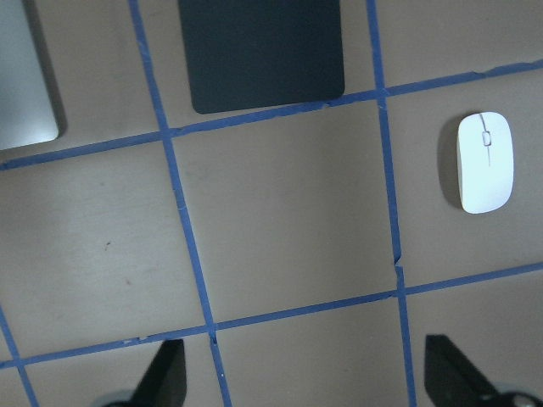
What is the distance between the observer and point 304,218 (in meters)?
0.461

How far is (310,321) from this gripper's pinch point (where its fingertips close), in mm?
346

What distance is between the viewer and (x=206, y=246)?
0.465 metres

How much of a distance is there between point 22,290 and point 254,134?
0.335 metres

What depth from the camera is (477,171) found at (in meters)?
0.429

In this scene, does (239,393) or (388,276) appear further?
(239,393)

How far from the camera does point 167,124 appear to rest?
43.0cm

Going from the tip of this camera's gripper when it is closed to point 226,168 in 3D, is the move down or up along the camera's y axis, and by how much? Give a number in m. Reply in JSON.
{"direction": "up", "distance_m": 0.097}

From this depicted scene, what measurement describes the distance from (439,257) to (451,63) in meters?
0.223

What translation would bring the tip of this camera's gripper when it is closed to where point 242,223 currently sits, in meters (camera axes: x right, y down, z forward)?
(-0.048, -0.034, 0.300)

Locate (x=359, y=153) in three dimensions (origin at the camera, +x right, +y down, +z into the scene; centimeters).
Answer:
(9.7, -5.6, 44.4)

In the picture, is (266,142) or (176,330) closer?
(266,142)

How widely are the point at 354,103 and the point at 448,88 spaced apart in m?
0.104

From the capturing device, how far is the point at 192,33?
1.343 feet

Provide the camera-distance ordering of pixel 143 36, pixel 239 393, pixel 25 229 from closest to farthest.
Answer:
1. pixel 143 36
2. pixel 25 229
3. pixel 239 393

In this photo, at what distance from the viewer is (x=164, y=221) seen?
0.456 metres

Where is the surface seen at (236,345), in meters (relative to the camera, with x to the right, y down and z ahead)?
(-0.047, 0.179, 0.497)

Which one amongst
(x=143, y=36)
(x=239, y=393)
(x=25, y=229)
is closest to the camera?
(x=143, y=36)

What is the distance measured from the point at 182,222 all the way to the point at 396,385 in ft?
1.148

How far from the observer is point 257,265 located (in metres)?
0.473

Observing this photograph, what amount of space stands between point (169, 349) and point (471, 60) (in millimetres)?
433

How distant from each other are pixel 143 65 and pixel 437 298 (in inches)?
17.18

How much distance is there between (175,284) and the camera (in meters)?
0.475

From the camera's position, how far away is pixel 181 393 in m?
0.140

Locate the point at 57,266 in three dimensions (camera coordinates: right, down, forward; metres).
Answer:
(-0.255, 0.075, 0.465)

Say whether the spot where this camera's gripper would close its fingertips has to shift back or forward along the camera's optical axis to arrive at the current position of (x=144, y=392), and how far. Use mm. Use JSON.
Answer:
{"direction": "back", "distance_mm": 50}
